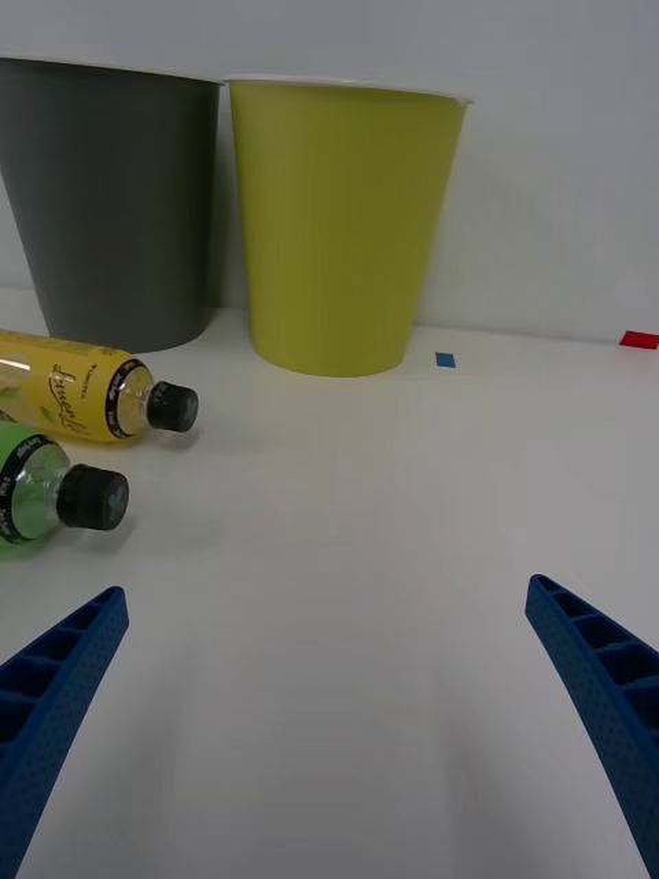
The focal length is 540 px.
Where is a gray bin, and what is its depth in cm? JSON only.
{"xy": [114, 206], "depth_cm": 43.2}
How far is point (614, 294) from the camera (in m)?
0.62
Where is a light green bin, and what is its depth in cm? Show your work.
Position in the image: (343, 225)
Edges: (332, 377), (348, 87)
Size in pixels = √((348 − 332)² + (377 − 87)²) = 290 px
Physical size ≈ 22.7 cm
Depth = focal length × physical size ÷ size in pixels = 540 × 22.7 ÷ 290 = 42.3 cm
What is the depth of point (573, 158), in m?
0.54
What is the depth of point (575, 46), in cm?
49.2
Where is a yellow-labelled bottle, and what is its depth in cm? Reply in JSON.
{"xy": [80, 385], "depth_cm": 33.7}
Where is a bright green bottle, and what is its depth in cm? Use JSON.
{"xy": [37, 495], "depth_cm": 25.7}
